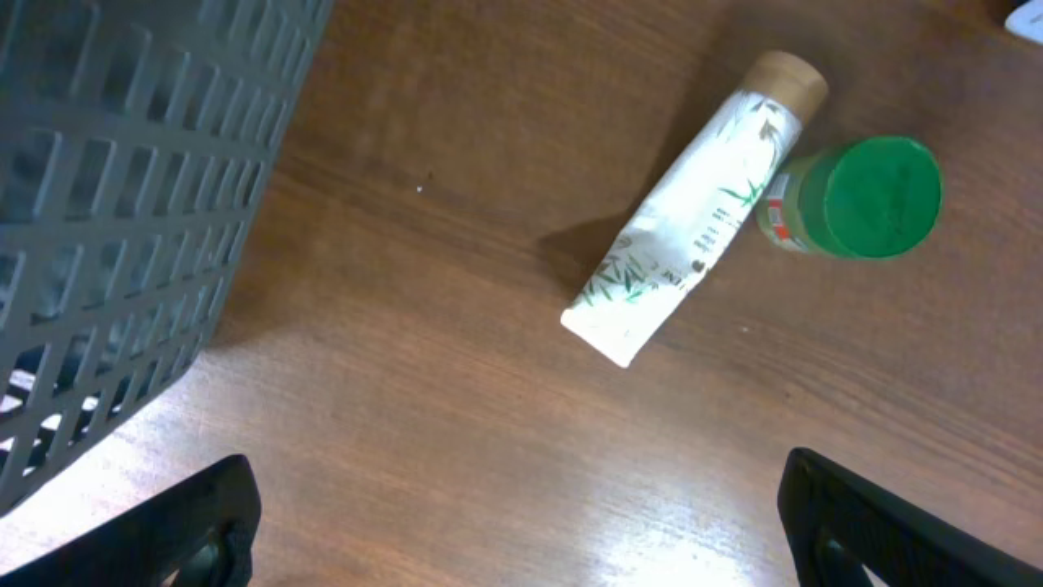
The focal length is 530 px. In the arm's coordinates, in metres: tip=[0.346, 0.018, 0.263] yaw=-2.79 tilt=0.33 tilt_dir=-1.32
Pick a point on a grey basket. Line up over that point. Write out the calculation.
Grey basket: at (150, 83)
Spot straight below the gripper: (506, 293)
Offset right in the picture ≈ -0.123 m
Offset up in the picture ≈ 0.092 m
Picture right, in the arm's axes = (cos(yaw), sin(yaw)) = (cos(-2.79), sin(-2.79)) = (-0.939, -0.344)
Picture up, in the arm's axes = (-sin(yaw), cos(yaw)) = (0.344, -0.939)
Move = offset right · picture right + offset up · picture up = -0.123 · (-0.939, -0.344) + 0.092 · (0.344, -0.939) = (0.147, -0.044) m
Target = tip + move = (0.346, 0.018) + (0.147, -0.044) = (0.493, -0.026) m
Length of the move = √(0.147² + (-0.044)²) = 0.153 m
Lined up already (within 0.02 m)? 0.153 ≥ 0.02, so no
